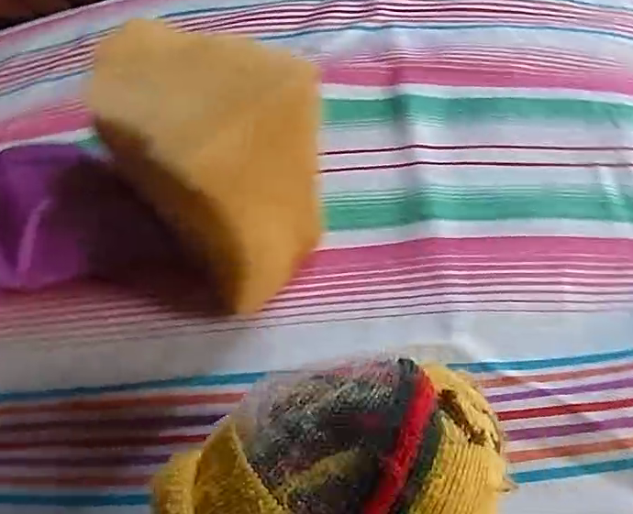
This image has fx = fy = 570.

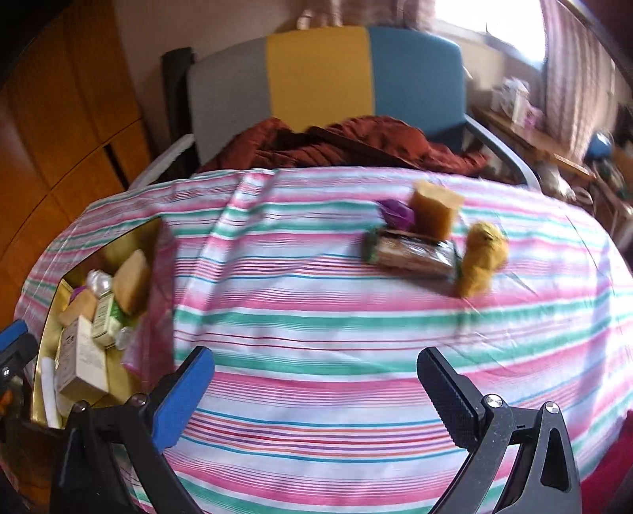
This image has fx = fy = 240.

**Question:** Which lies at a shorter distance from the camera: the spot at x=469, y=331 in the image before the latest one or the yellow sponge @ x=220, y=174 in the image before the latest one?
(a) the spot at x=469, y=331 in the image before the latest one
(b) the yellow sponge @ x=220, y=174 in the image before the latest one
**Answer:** (b) the yellow sponge @ x=220, y=174 in the image before the latest one

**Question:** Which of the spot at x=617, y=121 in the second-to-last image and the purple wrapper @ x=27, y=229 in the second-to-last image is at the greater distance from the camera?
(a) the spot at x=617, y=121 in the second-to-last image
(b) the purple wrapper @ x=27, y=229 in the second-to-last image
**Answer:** (a) the spot at x=617, y=121 in the second-to-last image

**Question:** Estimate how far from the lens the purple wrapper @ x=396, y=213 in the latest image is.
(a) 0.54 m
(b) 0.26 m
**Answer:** (b) 0.26 m

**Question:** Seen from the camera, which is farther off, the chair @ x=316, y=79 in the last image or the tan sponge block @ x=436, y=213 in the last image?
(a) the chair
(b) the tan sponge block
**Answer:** (a) the chair

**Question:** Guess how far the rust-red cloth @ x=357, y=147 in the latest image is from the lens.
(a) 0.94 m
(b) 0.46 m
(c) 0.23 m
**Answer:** (b) 0.46 m

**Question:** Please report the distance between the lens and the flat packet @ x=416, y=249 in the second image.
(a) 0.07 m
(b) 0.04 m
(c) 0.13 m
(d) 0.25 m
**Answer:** (d) 0.25 m

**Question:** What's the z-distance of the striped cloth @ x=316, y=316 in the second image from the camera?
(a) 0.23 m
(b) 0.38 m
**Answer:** (a) 0.23 m

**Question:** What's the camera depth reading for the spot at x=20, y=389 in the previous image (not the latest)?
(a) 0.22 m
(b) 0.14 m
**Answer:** (b) 0.14 m

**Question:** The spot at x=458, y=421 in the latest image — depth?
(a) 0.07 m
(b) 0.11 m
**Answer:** (a) 0.07 m

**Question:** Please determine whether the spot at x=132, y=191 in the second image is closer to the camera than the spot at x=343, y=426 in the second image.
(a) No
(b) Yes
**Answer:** (a) No

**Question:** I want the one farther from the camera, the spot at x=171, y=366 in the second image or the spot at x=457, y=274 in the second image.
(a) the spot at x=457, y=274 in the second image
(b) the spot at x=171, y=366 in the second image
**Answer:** (a) the spot at x=457, y=274 in the second image

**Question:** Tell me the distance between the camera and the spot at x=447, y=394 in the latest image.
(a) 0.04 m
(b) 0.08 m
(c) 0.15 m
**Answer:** (b) 0.08 m

